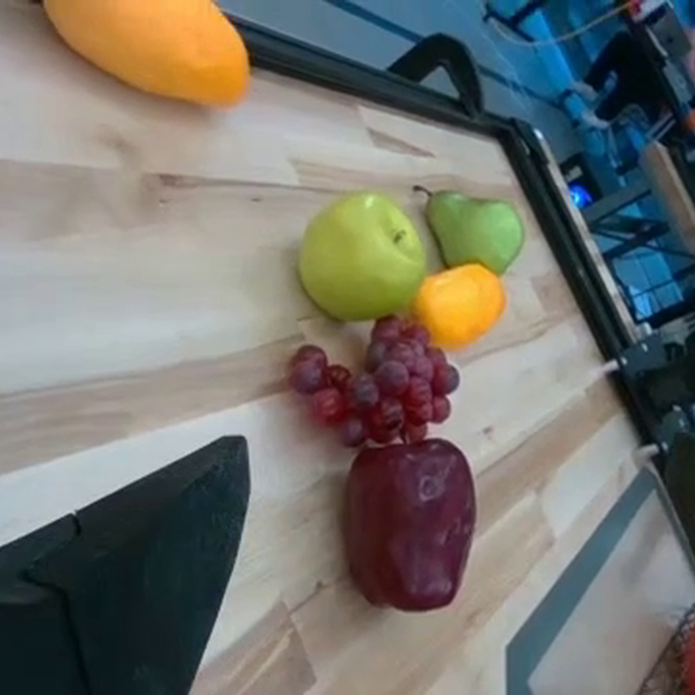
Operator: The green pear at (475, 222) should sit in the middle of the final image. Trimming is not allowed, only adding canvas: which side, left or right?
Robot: Right
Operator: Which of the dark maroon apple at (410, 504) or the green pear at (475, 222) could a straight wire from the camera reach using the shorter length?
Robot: The dark maroon apple
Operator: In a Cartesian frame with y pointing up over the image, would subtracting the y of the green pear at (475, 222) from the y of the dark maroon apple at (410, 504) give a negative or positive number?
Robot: Negative
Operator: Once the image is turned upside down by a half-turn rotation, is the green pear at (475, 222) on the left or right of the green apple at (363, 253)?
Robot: Left
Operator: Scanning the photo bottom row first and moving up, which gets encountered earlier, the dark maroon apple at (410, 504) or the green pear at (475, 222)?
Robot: The dark maroon apple
